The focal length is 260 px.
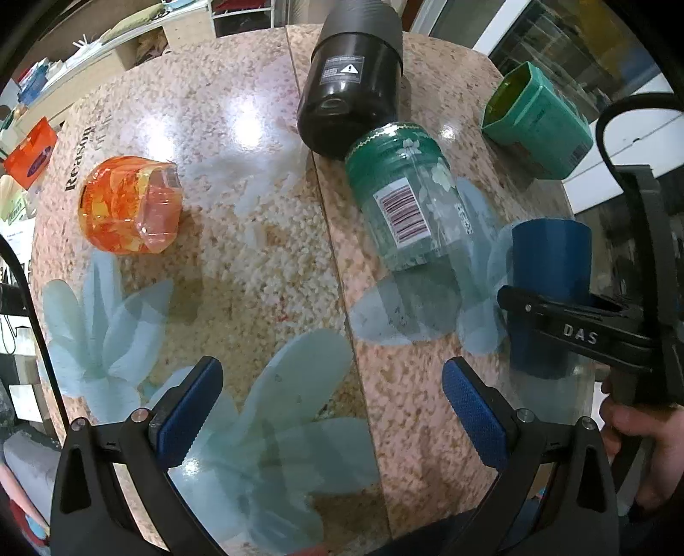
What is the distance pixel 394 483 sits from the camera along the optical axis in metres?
0.160

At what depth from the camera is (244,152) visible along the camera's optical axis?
0.572 feet

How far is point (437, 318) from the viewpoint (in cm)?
18.0

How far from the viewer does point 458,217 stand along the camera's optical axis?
12.4cm

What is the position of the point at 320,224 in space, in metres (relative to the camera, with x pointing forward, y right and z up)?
(0.176, -0.011, 0.041)

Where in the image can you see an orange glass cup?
(128, 205)

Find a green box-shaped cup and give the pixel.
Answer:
(538, 124)

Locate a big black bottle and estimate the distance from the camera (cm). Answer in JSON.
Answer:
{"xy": [350, 81], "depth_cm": 12.0}

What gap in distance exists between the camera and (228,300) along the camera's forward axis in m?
0.161

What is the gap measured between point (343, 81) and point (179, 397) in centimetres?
17.6

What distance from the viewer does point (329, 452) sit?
0.157 meters

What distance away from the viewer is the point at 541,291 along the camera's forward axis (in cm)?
14.7

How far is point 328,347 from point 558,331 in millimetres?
147

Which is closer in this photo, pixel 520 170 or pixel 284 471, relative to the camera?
pixel 284 471

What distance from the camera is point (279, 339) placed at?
163 millimetres

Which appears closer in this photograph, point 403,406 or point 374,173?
point 374,173

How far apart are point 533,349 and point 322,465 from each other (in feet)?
0.580

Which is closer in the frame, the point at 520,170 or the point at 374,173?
the point at 374,173

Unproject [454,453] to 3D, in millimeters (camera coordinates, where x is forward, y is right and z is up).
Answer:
(170, 98, -141)

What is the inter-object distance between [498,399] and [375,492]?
0.151 metres

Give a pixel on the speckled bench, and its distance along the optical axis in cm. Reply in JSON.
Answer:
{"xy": [256, 256], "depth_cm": 16.7}

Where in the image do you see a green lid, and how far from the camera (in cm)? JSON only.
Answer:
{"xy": [406, 196], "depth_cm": 12.5}
